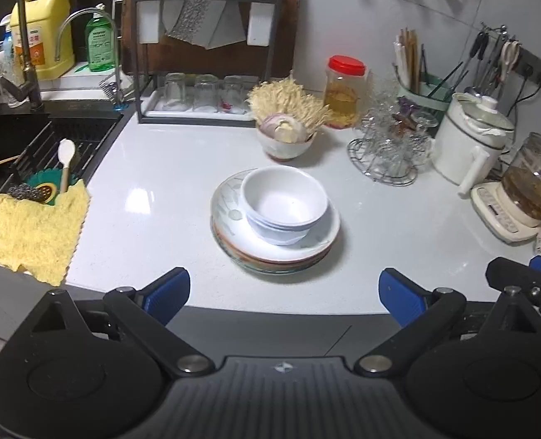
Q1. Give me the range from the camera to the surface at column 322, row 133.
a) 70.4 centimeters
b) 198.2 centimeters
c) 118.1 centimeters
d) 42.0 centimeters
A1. a

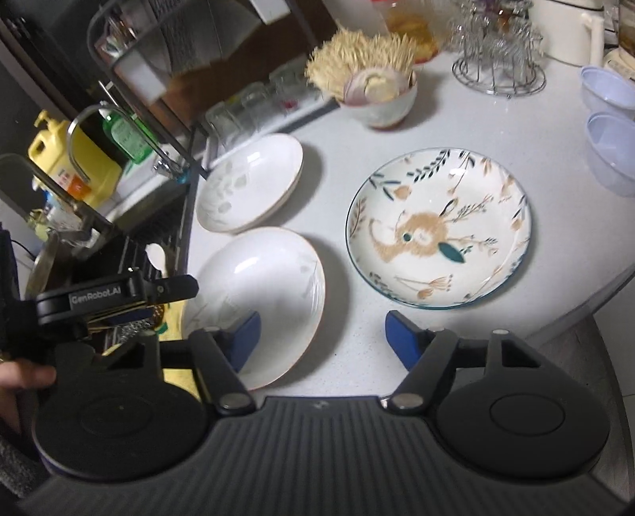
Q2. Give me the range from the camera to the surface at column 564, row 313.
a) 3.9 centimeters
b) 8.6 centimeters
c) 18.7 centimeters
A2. c

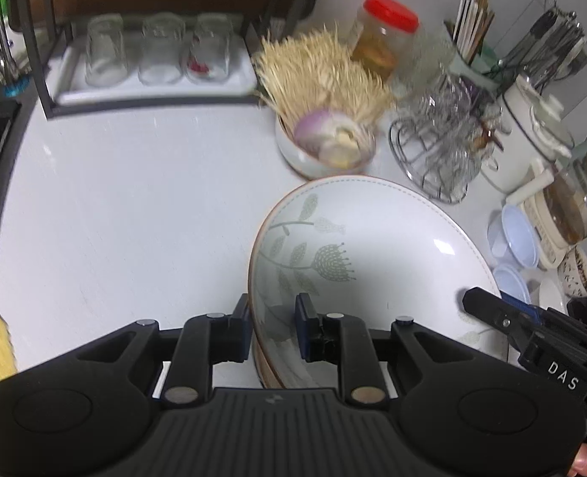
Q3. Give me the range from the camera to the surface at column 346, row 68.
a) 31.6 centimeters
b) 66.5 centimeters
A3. a

